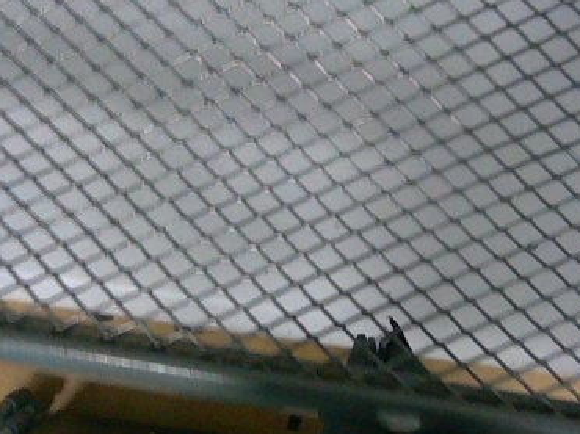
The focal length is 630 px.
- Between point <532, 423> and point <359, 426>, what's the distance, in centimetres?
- Looks like 2.1 centimetres.
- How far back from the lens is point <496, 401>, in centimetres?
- The camera is 8.0 centimetres from point <496, 401>.
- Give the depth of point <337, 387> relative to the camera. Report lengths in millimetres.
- Depth: 80 millimetres.
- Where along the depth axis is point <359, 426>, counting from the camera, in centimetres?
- 7.6 centimetres, roughly.
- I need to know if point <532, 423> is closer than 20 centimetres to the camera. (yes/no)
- yes
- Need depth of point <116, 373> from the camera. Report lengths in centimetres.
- The depth is 7.5 centimetres.
